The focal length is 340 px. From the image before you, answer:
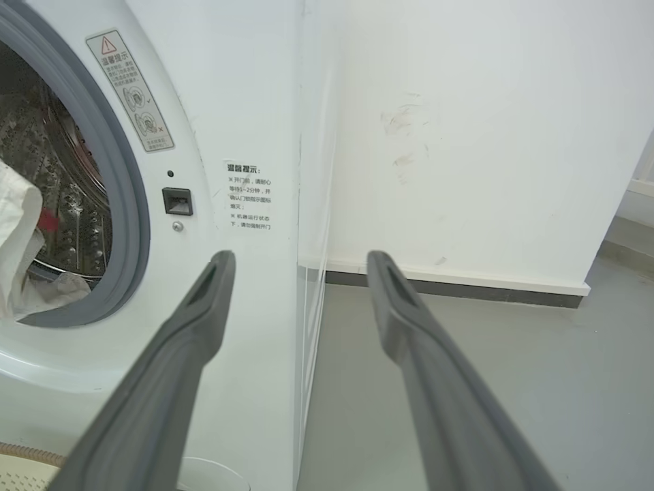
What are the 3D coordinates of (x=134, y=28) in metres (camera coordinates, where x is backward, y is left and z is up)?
(-0.195, 0.120, 0.136)

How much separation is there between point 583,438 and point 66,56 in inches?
35.71

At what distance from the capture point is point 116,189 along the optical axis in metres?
0.256

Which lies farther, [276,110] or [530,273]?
[530,273]

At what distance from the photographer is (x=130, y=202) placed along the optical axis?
0.262 metres

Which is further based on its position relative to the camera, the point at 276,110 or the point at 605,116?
the point at 605,116

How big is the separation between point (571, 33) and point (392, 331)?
87.6 cm

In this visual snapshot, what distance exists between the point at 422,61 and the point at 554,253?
0.583 metres

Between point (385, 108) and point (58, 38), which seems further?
point (385, 108)

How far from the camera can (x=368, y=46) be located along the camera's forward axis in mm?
721

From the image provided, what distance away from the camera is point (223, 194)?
0.758 ft

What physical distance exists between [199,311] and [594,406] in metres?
0.879

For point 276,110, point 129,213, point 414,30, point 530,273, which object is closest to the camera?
point 276,110

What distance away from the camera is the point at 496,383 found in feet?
2.347

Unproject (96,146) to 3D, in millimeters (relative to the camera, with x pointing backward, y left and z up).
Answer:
(-239, 177, 76)

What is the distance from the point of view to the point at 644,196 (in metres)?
1.273

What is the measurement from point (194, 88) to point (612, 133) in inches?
35.95

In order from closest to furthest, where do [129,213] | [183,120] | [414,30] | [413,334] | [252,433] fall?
[413,334], [183,120], [129,213], [252,433], [414,30]

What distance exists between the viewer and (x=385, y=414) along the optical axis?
649 millimetres

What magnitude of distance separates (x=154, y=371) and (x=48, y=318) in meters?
0.396

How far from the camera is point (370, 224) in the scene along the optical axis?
35.96 inches

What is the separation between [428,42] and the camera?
710 mm

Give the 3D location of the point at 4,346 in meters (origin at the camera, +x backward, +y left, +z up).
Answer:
(-0.380, 0.409, -0.129)
